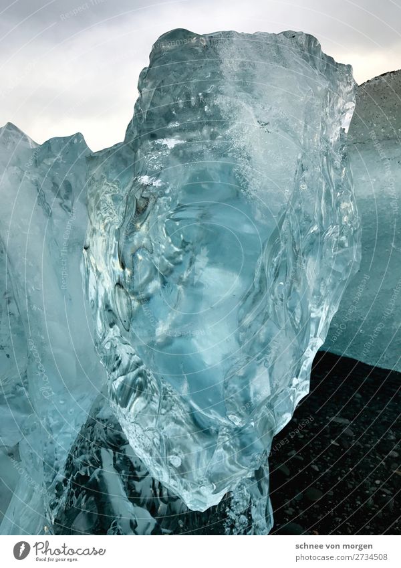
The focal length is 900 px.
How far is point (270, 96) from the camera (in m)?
1.428
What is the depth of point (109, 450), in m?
1.624
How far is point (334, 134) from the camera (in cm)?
151.2
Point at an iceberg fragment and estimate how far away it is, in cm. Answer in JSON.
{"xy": [221, 251], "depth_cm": 135.1}
